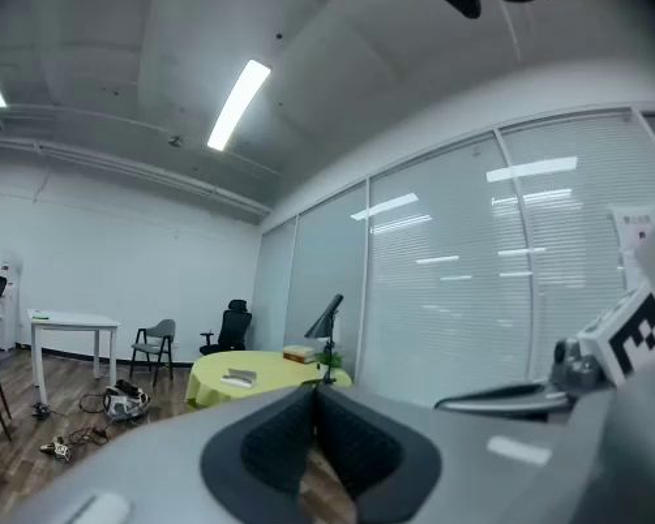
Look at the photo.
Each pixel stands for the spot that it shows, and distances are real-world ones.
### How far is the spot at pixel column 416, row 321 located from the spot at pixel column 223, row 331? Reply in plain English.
It's about 2.65 m.

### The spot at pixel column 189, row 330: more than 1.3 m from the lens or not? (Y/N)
Y

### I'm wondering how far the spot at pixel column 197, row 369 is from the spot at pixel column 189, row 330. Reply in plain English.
Approximately 2.19 m.

